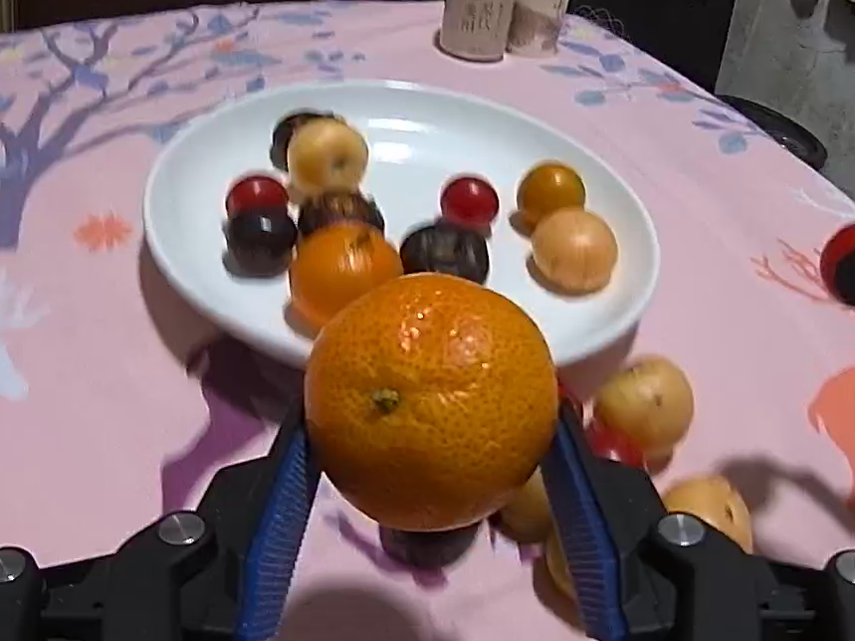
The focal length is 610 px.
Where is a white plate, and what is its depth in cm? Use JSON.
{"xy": [424, 134], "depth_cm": 39.2}
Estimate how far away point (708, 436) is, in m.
0.242
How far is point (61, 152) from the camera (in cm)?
34.2
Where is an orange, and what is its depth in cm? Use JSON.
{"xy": [429, 386], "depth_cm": 9.6}
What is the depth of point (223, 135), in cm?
33.1
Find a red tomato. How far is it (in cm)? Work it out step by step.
Location: (252, 193)
Endpoints: (226, 198), (286, 187)
Apparent span = √((286 - 226)² + (198 - 187)²) = 61 px
Actual span ≈ 2.9 cm
Distance = focal length · actual span / apparent span = 610 · 2.9 / 61 = 29.0 cm
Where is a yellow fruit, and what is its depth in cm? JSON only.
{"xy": [645, 404], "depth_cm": 21.1}
